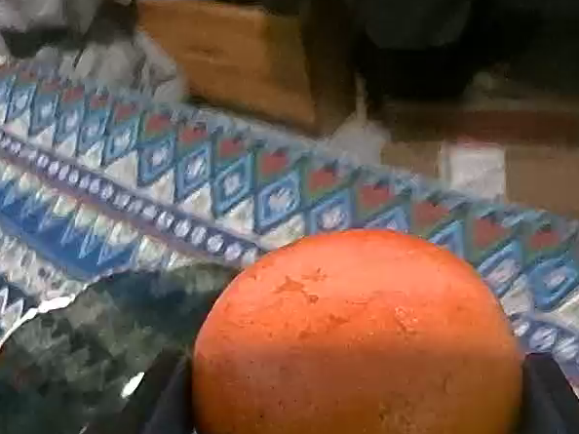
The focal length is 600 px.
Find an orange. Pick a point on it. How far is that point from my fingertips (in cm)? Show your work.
Where the fingertips would meet: pixel (358, 376), depth ≈ 12.9 cm
Orange: pixel (355, 387), depth ≈ 9.5 cm
Forward = object depth - fingertip depth = 9.5 - 12.9 = -3.4 cm
Right of the fingertips ≈ -0.1 cm
Down from the fingertips ≈ -0.8 cm
Distance = √(forward² + right² + down²) = √((-3.4)² + (-0.1)² + (-0.8)²) = 3.5 cm
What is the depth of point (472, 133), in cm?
73.2
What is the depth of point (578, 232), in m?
0.317
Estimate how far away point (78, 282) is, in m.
0.370
